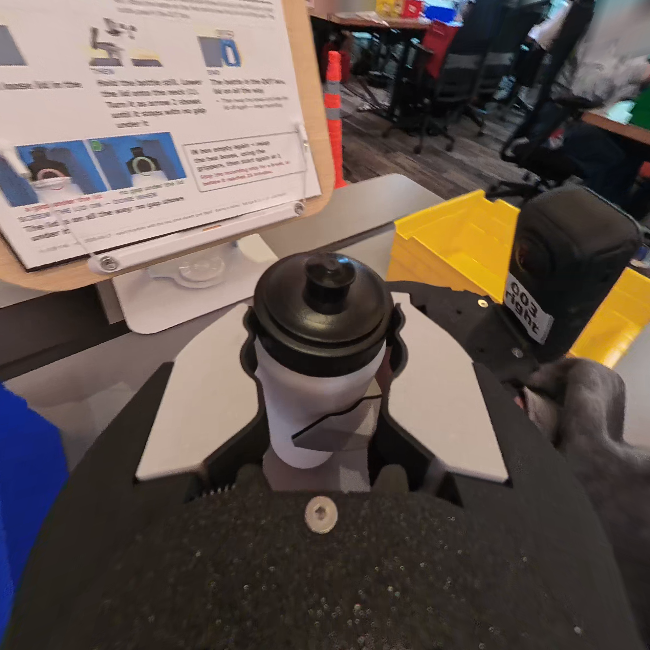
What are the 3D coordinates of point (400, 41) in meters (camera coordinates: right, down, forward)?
(1.027, -3.862, 3.719)

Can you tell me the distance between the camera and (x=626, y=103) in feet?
4.099

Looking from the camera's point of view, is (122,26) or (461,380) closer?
(461,380)

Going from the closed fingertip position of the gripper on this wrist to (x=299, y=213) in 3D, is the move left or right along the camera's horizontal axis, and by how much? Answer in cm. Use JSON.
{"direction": "left", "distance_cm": 2.7}

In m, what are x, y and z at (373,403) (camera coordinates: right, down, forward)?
(0.026, 0.042, 0.147)

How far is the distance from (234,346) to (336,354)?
0.128 ft

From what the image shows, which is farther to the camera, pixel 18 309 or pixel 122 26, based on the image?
pixel 18 309

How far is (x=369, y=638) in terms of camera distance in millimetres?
37

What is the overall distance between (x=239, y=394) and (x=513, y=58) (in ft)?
13.225

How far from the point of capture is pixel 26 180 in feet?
0.656

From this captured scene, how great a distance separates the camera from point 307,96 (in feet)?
0.986

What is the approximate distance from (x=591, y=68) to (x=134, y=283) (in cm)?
205.2

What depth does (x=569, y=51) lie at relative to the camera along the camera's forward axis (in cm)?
128.8

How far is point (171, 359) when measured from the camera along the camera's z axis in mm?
324

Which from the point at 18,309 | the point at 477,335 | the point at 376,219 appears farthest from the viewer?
the point at 376,219

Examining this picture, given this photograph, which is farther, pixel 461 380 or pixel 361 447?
pixel 361 447

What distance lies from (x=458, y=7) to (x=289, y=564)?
4.417 m

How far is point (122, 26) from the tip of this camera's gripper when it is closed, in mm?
274

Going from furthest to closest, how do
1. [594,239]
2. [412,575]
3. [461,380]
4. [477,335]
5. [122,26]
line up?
[122,26], [477,335], [594,239], [461,380], [412,575]

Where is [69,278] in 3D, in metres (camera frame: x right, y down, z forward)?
(-0.215, -0.039, 0.229)

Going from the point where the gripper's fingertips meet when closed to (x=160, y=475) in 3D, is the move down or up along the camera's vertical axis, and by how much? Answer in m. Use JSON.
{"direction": "down", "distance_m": 0.042}

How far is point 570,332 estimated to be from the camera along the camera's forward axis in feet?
0.480

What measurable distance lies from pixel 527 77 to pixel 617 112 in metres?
3.030

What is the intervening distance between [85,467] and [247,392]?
0.038 m

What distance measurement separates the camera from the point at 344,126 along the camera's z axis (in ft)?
9.141

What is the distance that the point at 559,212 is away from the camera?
117 millimetres

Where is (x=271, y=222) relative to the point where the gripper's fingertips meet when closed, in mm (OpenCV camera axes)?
(-56, -101, 151)
